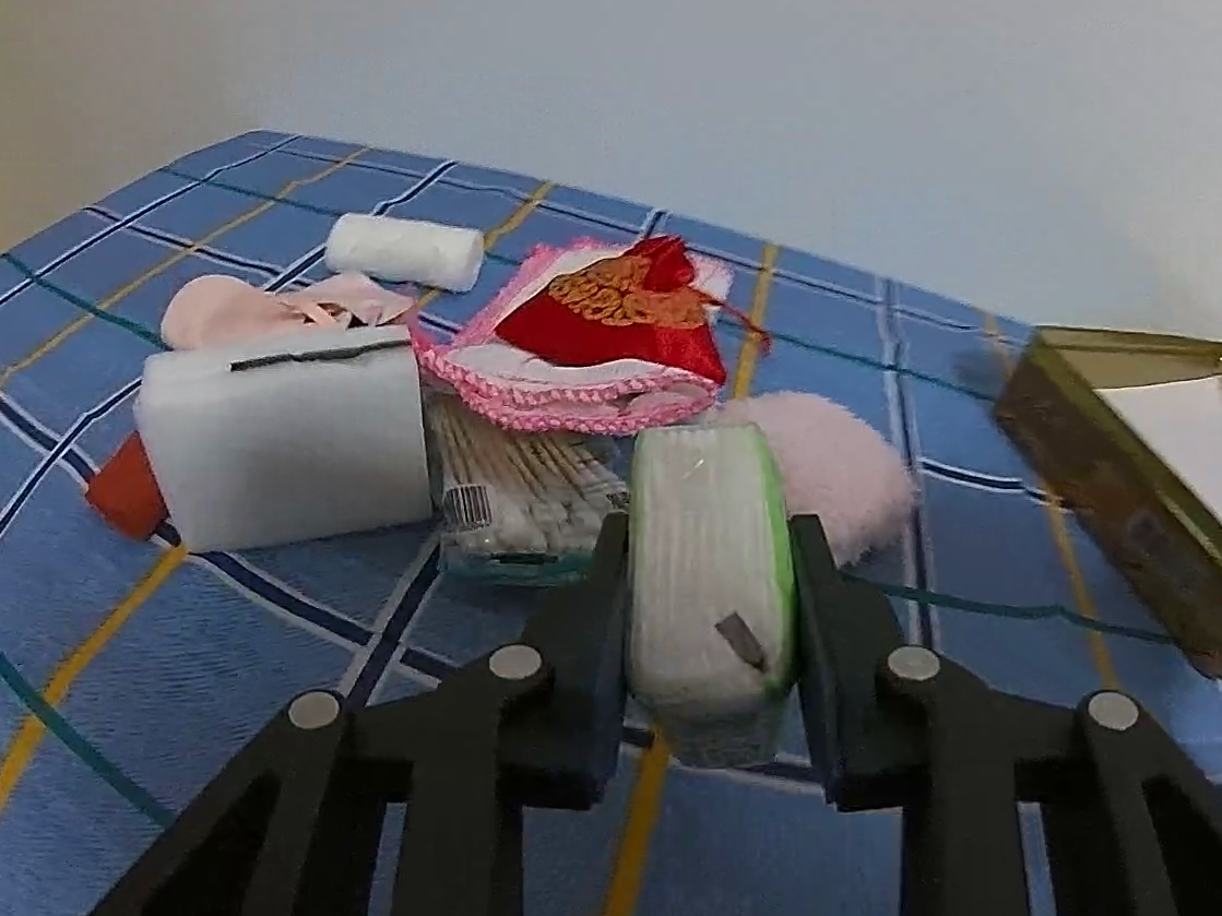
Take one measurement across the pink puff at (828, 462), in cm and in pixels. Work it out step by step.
Real span ~ 7.7 cm
Endpoints: (773, 392), (892, 543)
Span in pixels = sqrt((892 - 773)**2 + (543 - 392)**2) = 192 px
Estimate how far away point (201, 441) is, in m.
0.156
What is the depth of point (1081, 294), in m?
0.461
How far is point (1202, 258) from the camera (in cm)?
42.2
